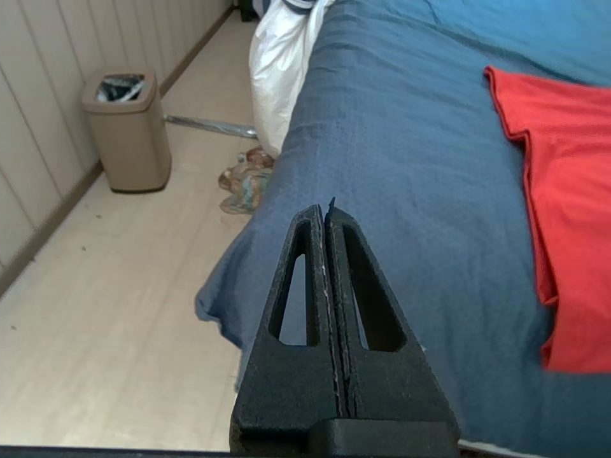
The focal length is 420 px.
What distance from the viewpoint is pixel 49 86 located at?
0.93m

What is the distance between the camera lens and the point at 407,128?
43.4 cm

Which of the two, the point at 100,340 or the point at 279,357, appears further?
the point at 100,340

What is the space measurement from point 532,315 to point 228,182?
922 mm

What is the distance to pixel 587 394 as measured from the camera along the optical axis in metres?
0.36

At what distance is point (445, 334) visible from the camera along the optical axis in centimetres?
35.1

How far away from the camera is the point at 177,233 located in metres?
1.02

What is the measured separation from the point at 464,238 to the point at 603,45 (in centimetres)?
52.1

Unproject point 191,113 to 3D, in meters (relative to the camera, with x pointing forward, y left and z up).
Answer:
(1.410, 0.394, 0.397)

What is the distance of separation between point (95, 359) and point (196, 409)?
23.0cm

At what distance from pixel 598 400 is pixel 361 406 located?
0.40 m

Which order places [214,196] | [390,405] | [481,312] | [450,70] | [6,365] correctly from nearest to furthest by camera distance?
[390,405]
[481,312]
[450,70]
[6,365]
[214,196]

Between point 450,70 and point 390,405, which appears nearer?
point 390,405

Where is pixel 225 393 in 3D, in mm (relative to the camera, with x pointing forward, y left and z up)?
(760, 150, -306)

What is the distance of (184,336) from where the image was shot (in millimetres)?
828

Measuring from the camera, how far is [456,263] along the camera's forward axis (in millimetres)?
345

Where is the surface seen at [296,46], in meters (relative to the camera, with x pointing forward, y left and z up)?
(0.876, 0.019, 0.384)

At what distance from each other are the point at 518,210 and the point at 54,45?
3.371ft

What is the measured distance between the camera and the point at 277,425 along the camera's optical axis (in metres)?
0.07

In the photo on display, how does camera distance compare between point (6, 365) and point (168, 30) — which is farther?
point (168, 30)

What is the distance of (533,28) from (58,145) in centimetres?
101.9

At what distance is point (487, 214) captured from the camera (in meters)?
0.36

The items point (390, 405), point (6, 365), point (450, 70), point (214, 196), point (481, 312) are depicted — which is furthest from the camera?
point (214, 196)
